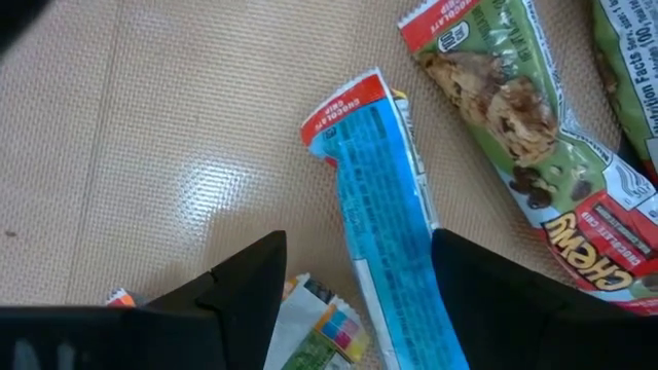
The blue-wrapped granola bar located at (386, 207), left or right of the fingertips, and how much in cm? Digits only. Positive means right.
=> 0.8
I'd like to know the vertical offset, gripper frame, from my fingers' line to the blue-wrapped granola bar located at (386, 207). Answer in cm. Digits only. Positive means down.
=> -1.1
